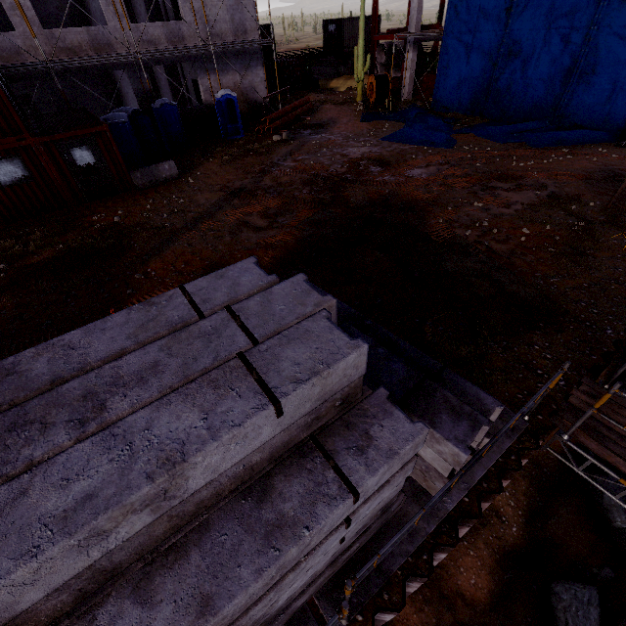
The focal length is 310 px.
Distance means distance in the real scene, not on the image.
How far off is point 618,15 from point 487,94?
5866mm

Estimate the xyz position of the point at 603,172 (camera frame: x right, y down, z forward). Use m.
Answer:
(11.29, -5.45, 12.15)

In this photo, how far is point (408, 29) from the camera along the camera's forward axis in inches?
878

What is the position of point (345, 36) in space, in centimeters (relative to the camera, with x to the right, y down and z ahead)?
(340, -2864, 3244)

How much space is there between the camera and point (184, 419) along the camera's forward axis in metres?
2.14

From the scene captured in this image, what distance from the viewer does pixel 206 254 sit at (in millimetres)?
9500

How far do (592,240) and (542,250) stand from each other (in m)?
1.63

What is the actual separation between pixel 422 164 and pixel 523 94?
8.92 metres

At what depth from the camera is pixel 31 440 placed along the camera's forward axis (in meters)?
2.09

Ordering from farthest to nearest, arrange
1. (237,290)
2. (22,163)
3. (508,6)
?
(508,6)
(22,163)
(237,290)

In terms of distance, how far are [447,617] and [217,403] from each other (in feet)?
33.8

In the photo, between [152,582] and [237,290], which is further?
[237,290]

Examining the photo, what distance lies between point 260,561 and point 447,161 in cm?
1606

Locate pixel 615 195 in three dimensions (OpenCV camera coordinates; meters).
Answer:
(9.44, -3.67, 9.76)

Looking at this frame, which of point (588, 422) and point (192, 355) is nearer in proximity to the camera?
point (192, 355)

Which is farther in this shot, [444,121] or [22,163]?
[444,121]

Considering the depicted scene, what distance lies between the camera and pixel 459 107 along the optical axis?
66.2ft

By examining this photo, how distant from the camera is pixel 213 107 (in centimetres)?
2066

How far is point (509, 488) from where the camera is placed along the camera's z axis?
955 centimetres

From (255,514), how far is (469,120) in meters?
23.3

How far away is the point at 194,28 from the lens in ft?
59.2

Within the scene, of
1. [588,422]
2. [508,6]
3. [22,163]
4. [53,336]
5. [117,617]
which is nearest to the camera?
[117,617]

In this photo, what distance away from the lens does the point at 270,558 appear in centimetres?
216
